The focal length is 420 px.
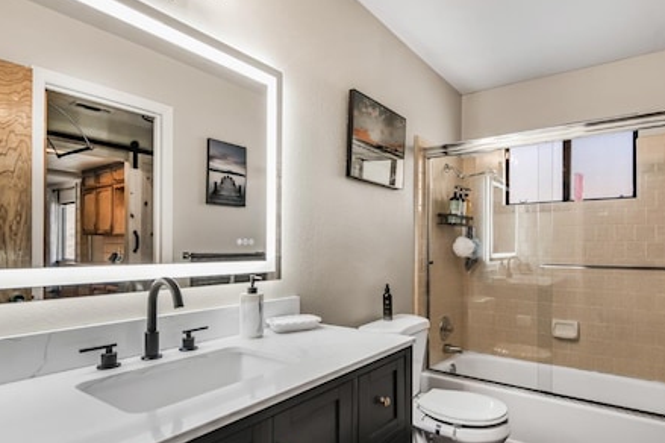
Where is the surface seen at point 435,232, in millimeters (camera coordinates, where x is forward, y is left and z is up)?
(2920, -747, -86)

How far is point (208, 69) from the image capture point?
1.61 meters

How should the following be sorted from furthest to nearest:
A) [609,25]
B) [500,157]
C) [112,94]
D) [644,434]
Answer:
1. [500,157]
2. [609,25]
3. [644,434]
4. [112,94]

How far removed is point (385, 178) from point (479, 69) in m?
1.22

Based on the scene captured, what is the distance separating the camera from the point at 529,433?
2.19 metres

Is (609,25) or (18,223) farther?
(609,25)

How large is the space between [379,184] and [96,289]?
1.54 metres

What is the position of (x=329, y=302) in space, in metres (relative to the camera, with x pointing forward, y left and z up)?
(2.01, 0.00, -0.40)

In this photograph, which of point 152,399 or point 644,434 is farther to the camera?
point 644,434

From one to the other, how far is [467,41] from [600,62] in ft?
3.31

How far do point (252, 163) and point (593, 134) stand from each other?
1.97m

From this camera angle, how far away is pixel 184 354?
4.28ft

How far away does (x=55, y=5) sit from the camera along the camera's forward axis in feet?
4.08

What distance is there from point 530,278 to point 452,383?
0.92 metres

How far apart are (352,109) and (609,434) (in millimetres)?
2104

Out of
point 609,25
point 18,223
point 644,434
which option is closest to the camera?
point 18,223

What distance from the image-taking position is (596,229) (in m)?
2.64

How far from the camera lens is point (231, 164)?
64.8 inches

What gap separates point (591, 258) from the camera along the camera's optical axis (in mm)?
2619

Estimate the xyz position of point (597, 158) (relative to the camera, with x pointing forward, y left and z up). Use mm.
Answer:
(2610, -1751, 412)

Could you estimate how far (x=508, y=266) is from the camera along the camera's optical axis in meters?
2.85

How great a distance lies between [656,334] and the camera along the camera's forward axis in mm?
2401
